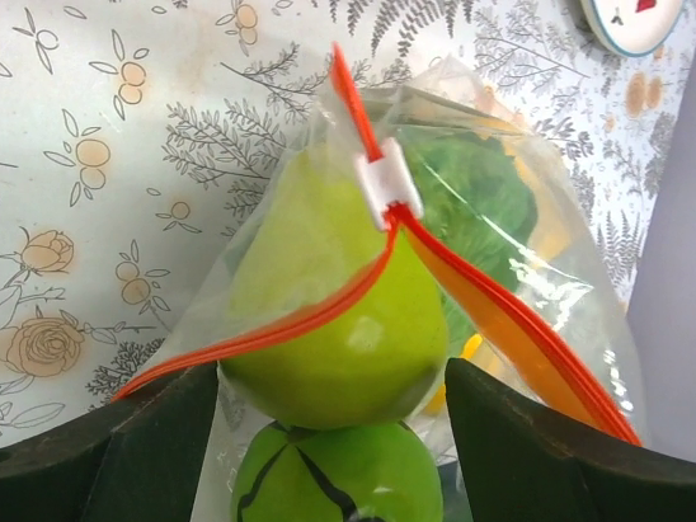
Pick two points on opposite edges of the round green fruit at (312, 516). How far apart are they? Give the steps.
Actual span ~ 7.5 cm
Endpoints: (233, 516), (442, 516)
Apparent span = 442 - 233 = 209 px
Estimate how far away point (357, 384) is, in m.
0.143
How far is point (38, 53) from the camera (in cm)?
18.1
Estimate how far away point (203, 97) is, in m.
0.222
